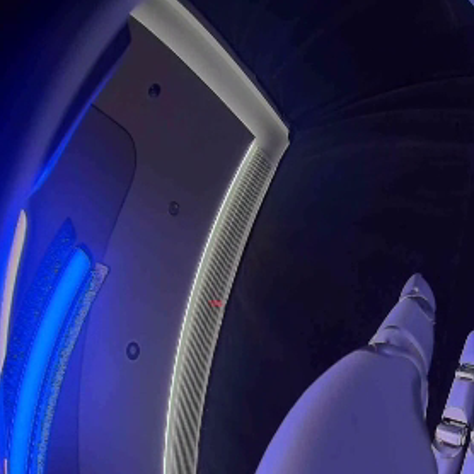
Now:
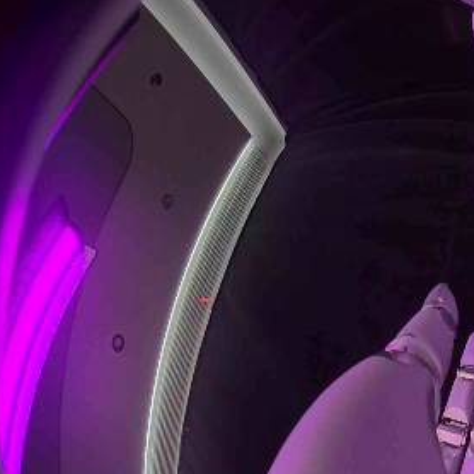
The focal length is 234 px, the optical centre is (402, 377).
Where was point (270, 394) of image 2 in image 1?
[285, 392]
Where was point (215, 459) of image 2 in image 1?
[233, 458]
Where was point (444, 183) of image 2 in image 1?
[450, 173]
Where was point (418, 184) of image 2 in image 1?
[424, 176]
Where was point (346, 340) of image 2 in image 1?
[359, 336]
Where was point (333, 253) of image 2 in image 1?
[342, 249]
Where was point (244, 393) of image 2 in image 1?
[260, 392]
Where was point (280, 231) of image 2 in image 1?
[288, 230]
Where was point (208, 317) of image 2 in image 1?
[221, 320]
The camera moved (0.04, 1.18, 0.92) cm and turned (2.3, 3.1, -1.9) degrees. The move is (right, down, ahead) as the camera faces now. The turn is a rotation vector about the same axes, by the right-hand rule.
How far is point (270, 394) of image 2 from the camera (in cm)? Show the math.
Match in image 1: (285, 392)
Lens distortion: too large to triangulate
Estimated depth ≈ 71.9 cm
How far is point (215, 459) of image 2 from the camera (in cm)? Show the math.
Match in image 1: (233, 458)
Lens distortion: too large to triangulate
Estimated depth ≈ 75.4 cm
